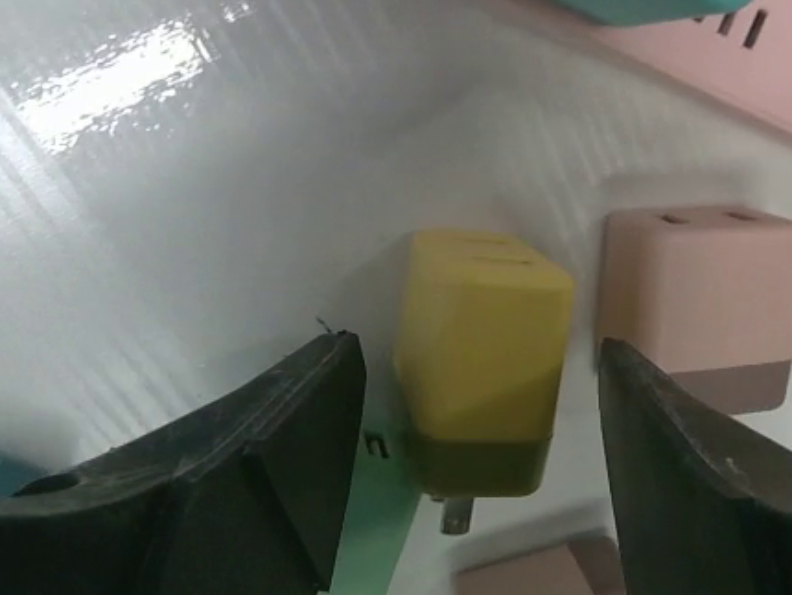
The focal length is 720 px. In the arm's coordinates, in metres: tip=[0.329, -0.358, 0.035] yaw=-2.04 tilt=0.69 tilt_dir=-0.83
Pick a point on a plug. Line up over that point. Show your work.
Plug: at (698, 288)
Where the gripper would land: (477, 346)
Gap right in the image ≈ 0.047 m
Gap up in the image ≈ 0.011 m
Image right, in the arm's axes = (cos(yaw), sin(yaw)) = (cos(-2.04), sin(-2.04)) = (-0.452, -0.892)
Image up, in the arm's axes = (-sin(yaw), cos(yaw)) = (0.892, -0.452)
Move = gap right * image right + gap up * image up = 0.047 * (-0.452, -0.892) + 0.011 * (0.892, -0.452) = (-0.011, -0.047) m
New position = tip + move = (0.329, -0.358) + (-0.011, -0.047) = (0.318, -0.405) m
Distance to move = sqrt((-0.011)^2 + (-0.047)^2) = 0.048 m
Lined up before the move (within 0.02 m)? 0.048 >= 0.02, so no
